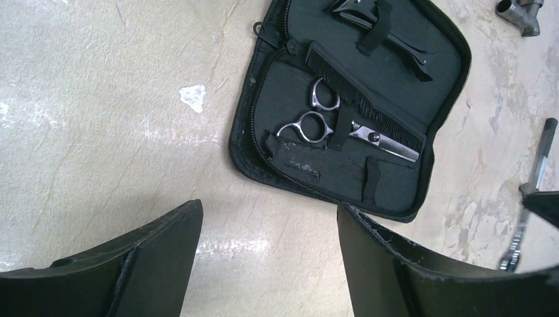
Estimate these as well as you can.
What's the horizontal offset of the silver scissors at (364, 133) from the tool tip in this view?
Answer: 0.077m to the right, roughly.
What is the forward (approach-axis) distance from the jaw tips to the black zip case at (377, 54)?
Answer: 0.146m more.
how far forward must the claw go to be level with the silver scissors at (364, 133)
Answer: It's 0.098m.
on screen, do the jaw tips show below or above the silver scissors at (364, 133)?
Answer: The jaw tips appear below the silver scissors at (364, 133) in the photo.
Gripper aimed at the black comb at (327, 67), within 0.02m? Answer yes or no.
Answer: No.
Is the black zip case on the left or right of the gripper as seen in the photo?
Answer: Easy: right.
